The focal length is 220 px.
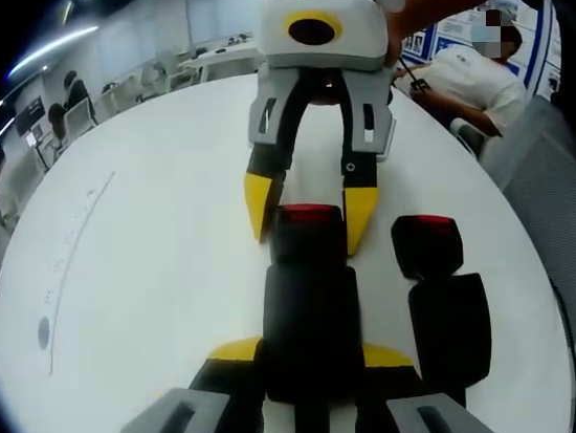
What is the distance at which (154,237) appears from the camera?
17.4 centimetres

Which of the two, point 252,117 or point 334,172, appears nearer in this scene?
point 252,117

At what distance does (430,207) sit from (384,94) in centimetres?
12.3

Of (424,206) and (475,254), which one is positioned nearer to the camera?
(475,254)

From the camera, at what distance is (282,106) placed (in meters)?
0.14

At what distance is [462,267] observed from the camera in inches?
5.56

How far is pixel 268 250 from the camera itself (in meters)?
0.16

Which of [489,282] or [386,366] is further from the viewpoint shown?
[489,282]

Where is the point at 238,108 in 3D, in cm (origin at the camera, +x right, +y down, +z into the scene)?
(-9.1, -19.3, 35.6)

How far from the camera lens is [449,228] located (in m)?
0.13

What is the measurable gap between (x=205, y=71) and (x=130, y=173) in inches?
72.45

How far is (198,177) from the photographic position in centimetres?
22.5

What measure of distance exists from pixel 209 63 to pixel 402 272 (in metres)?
2.08

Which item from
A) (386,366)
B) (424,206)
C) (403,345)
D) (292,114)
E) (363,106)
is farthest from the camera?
(424,206)

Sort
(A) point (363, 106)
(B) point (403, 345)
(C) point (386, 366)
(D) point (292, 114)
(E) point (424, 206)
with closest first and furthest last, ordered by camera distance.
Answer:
1. (C) point (386, 366)
2. (B) point (403, 345)
3. (A) point (363, 106)
4. (D) point (292, 114)
5. (E) point (424, 206)

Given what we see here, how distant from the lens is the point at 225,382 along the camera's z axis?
65mm

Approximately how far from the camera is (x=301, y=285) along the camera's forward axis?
11.4cm

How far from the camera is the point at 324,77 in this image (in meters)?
0.15

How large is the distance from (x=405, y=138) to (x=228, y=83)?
477 mm

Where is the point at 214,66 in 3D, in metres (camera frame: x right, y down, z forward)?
(-0.812, -1.612, 1.882)

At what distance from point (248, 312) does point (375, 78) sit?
0.18 meters

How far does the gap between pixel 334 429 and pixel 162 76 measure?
10.905 feet

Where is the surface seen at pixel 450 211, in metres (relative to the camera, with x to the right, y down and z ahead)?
(0.166, -0.010, 0.183)
